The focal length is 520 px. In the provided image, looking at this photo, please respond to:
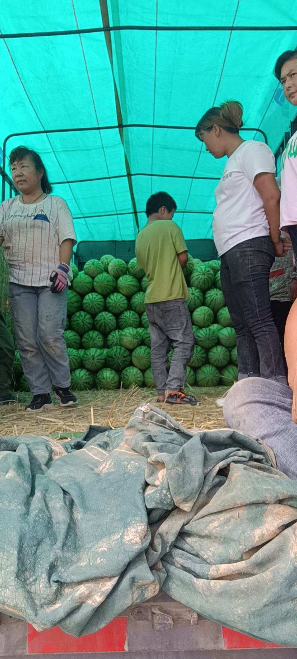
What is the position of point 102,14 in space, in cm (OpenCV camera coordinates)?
(-31, -215, 358)

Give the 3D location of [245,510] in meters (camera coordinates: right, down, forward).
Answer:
(0.22, 0.41, 1.19)

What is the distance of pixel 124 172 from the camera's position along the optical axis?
5.77m

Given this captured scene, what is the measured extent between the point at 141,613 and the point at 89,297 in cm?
477

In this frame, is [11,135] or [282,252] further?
[11,135]

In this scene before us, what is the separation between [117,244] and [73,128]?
9.13 feet

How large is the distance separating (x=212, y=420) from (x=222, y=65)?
8.89 ft

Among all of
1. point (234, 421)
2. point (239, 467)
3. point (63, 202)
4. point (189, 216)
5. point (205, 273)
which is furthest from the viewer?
point (189, 216)

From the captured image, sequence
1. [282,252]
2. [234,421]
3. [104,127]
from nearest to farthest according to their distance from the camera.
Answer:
[234,421] → [282,252] → [104,127]

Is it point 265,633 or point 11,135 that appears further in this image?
point 11,135

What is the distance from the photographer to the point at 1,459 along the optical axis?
59.1 inches

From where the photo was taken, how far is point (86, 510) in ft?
4.09

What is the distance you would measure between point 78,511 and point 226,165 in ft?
8.38

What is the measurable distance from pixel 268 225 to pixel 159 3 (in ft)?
5.75

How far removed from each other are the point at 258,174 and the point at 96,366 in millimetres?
3169

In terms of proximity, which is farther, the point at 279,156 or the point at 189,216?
the point at 189,216

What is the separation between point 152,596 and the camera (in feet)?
3.70

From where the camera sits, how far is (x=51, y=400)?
3.97m

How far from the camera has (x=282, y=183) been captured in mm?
2546

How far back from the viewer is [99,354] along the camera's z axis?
563 centimetres

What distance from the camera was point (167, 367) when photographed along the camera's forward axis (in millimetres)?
5512

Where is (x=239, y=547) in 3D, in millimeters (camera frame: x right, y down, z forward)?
(200, 478, 1151)

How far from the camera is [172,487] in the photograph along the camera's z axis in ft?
3.94
